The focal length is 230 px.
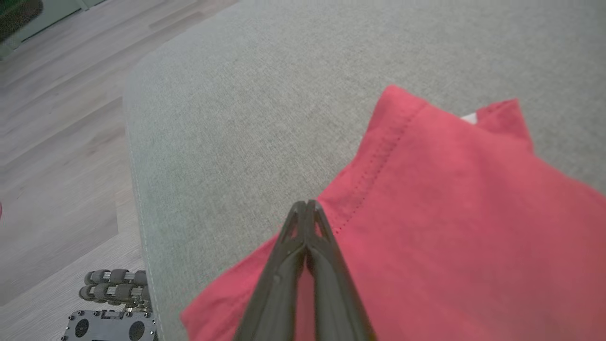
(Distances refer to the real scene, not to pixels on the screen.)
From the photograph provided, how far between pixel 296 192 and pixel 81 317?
0.479 meters

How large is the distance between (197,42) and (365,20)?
215 millimetres

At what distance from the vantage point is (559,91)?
122 mm

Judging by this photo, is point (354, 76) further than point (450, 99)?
Yes

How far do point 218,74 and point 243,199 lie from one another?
0.516ft

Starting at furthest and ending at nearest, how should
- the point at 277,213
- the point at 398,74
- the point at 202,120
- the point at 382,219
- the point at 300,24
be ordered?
the point at 300,24 > the point at 202,120 > the point at 398,74 > the point at 277,213 > the point at 382,219

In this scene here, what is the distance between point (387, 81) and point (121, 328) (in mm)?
480

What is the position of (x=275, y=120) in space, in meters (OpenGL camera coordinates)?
(-0.021, 0.051, -0.171)

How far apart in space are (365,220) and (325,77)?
0.412 feet

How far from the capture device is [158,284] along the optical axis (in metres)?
0.142

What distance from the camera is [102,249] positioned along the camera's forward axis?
0.594 meters

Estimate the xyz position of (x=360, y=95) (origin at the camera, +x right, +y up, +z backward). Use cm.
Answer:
(3.9, 6.5, -16.0)

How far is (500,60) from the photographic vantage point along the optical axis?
145mm

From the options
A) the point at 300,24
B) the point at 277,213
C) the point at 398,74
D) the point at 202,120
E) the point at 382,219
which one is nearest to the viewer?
the point at 382,219

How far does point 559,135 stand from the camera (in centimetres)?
10.8

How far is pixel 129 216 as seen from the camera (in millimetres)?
636

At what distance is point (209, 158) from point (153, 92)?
0.162 metres

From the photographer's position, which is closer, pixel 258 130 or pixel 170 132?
pixel 258 130

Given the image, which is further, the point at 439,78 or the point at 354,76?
the point at 354,76

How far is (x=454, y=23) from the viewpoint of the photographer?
0.588ft

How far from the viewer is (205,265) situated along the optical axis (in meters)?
0.135

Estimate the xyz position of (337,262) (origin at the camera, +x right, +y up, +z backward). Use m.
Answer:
(0.010, -0.021, -0.069)

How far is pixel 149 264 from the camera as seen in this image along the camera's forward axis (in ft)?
0.500
